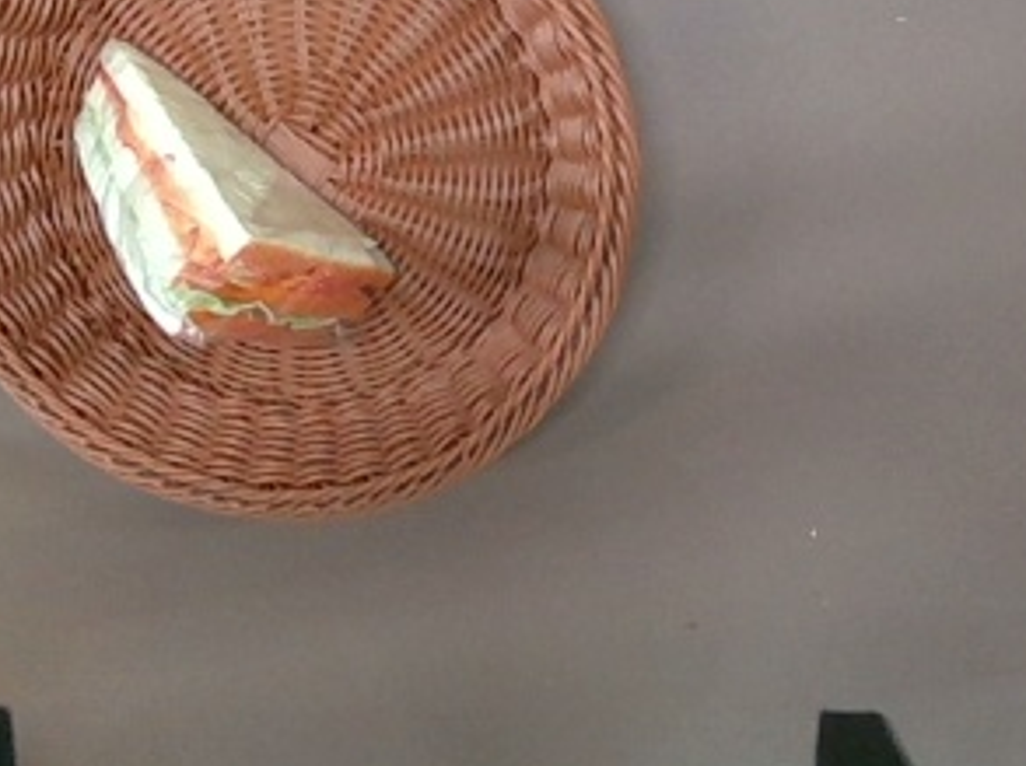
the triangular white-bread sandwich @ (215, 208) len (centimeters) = 13.5
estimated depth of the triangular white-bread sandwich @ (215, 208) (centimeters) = 48.2
